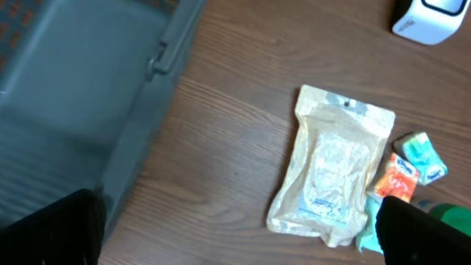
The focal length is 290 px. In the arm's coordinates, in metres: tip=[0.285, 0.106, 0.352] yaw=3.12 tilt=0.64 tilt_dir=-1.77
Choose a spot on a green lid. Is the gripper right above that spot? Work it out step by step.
Green lid: at (458, 216)
Where the gripper would land: (206, 164)
Offset right in the image ≈ 0.341 m
Offset up in the image ≈ -0.066 m
Image right, in the arm's axes = (cos(yaw), sin(yaw)) = (cos(3.12), sin(3.12)) = (-1.000, 0.022)
Image up, in the arm's axes = (-sin(yaw), cos(yaw)) = (-0.022, -1.000)
Move = offset right × image right + offset up × image up = 0.341 × (-1.000, 0.022) + (-0.066) × (-0.022, -1.000) = (-0.340, 0.074) m
Goal = tip + move = (0.285, 0.106) + (-0.340, 0.074) = (-0.055, 0.180) m
Distance to move = √((-0.340)² + 0.074²) = 0.348 m
Lined up (within 0.02 m)? 0.348 ≥ 0.02, so no
